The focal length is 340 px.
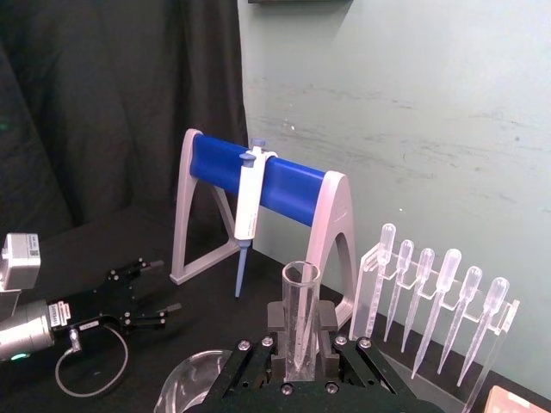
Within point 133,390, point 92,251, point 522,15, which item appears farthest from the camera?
point 92,251

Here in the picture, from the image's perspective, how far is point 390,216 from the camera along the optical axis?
0.82 metres

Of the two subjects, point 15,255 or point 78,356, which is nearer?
point 15,255

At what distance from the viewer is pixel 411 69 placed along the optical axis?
2.177ft

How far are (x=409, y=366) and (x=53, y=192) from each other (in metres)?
0.77

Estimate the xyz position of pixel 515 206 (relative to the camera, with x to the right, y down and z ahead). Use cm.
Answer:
(46.0, -0.2, 64.2)

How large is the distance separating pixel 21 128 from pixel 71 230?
248 mm

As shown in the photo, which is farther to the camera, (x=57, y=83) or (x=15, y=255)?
(x=57, y=83)

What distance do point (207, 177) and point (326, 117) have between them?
0.41m

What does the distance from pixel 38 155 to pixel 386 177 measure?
2.463ft

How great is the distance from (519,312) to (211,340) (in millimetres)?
651

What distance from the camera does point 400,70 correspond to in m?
0.68

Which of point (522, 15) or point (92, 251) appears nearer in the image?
point (522, 15)

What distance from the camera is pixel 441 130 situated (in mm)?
673

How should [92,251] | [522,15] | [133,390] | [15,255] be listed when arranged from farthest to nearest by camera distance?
[92,251] → [522,15] → [133,390] → [15,255]

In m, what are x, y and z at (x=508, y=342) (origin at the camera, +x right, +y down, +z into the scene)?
(0.527, 0.305, 0.758)

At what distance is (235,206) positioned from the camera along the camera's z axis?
1.05 m

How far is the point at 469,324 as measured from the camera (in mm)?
773

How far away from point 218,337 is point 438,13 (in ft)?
2.21

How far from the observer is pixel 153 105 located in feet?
2.67

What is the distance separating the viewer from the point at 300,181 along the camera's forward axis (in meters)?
0.42

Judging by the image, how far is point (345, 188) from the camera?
402 millimetres

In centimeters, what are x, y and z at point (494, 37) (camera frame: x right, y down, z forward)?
(37.0, -28.6, 56.5)
